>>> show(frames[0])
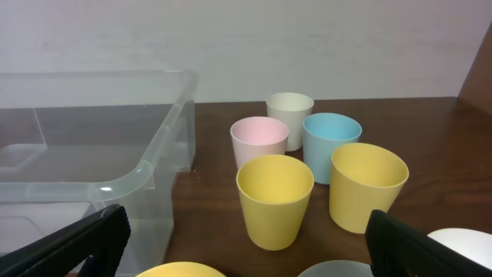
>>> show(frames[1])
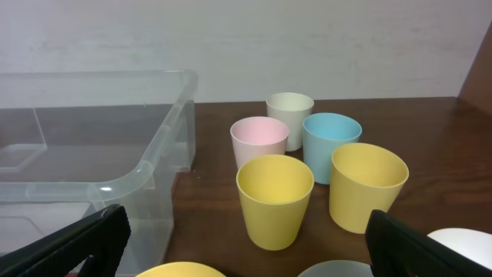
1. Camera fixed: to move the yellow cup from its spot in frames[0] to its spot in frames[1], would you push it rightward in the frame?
no
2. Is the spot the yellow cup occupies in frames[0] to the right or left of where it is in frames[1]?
right
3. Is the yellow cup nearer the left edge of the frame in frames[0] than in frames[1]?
no
